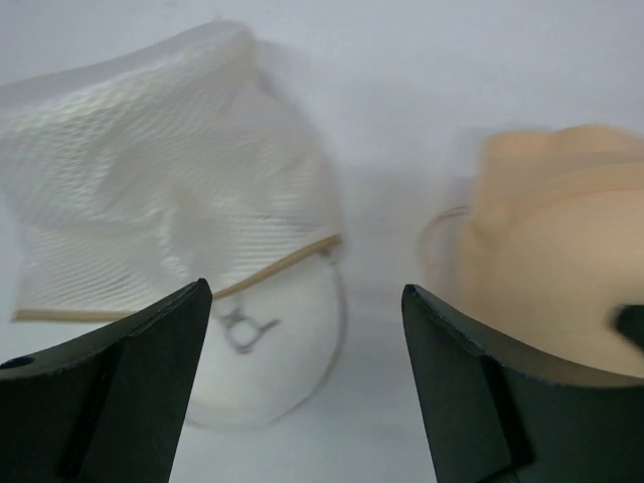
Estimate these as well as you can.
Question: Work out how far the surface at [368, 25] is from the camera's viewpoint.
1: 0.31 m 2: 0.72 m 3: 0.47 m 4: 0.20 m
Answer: 1

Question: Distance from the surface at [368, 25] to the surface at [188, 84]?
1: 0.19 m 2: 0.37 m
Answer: 1

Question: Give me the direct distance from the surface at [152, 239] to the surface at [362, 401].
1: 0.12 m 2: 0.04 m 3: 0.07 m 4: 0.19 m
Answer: 4

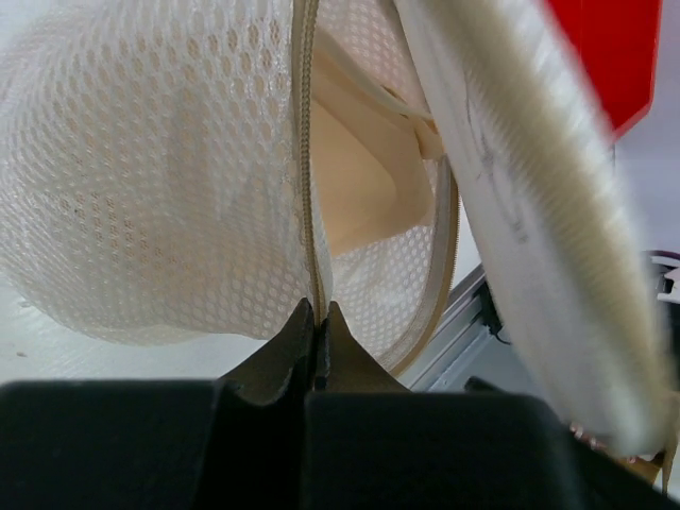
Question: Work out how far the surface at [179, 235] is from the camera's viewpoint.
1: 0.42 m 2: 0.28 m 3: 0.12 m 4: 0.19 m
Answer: 3

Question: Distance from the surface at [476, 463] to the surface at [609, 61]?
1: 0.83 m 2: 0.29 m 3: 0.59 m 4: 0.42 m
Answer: 3

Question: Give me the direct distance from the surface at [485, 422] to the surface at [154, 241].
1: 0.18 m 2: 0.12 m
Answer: 2

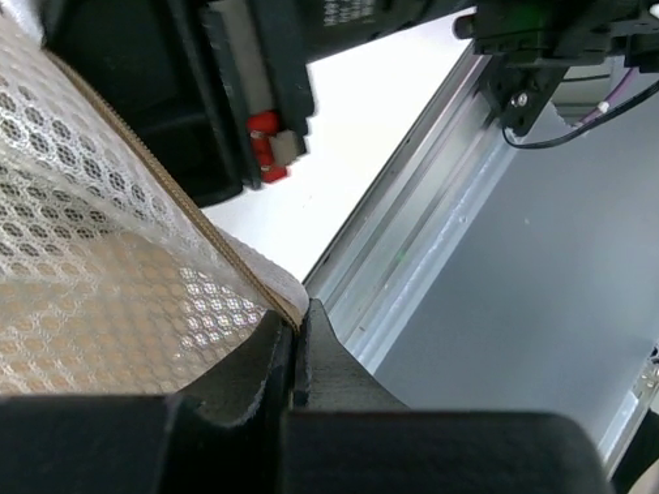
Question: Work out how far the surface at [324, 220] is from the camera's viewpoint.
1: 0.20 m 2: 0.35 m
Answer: 2

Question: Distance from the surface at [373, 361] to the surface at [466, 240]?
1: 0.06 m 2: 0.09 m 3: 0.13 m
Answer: 3

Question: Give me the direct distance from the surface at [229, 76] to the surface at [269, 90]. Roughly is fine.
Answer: 0.01 m

